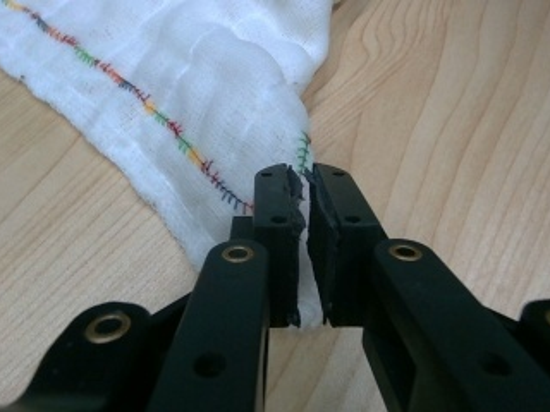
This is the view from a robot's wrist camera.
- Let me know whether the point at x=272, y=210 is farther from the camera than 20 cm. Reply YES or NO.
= NO
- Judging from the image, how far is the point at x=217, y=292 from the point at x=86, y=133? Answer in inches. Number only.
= 4.8
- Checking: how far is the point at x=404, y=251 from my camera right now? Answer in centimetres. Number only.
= 7.7
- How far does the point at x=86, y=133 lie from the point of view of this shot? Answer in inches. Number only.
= 6.1
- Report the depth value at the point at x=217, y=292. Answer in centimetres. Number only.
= 6.5
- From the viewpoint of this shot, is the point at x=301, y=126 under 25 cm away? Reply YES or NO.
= YES
